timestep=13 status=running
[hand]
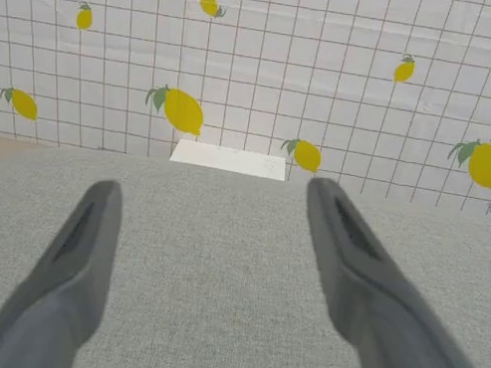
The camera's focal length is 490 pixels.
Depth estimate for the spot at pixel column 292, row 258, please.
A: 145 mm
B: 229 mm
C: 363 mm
C
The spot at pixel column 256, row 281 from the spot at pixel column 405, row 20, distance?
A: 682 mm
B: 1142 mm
A
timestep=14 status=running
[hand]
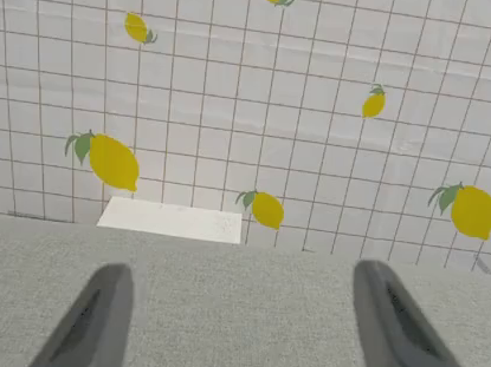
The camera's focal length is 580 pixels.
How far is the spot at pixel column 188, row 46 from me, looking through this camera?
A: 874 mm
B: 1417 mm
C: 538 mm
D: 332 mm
A
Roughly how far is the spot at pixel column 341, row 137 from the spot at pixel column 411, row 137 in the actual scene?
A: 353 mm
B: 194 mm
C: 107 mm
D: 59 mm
C
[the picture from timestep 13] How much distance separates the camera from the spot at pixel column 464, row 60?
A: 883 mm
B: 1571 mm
A
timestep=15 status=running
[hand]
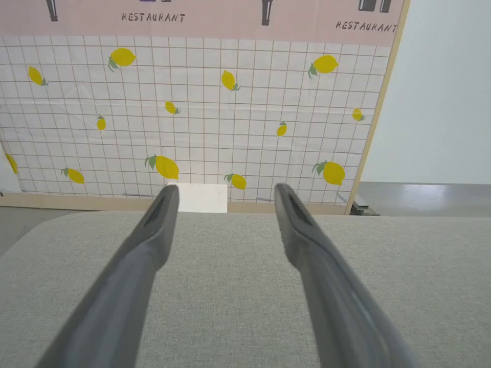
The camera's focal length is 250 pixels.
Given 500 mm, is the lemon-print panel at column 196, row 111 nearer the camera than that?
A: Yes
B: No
B
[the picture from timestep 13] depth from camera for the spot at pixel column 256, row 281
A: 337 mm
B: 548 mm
A
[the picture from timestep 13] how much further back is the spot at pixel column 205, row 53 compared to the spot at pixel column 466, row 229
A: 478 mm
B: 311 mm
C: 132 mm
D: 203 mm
A
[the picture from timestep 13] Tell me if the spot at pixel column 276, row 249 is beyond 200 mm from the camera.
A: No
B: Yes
B
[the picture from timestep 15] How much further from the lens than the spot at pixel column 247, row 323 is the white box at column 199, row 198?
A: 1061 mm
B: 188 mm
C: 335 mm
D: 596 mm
D
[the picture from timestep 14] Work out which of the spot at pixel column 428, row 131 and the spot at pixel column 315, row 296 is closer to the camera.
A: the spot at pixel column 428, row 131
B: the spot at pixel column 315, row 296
B
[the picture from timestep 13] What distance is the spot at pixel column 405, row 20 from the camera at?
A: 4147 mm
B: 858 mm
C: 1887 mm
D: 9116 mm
B
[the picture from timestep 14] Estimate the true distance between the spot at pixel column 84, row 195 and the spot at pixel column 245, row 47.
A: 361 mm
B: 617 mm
A
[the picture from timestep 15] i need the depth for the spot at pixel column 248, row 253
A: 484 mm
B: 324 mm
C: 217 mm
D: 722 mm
B
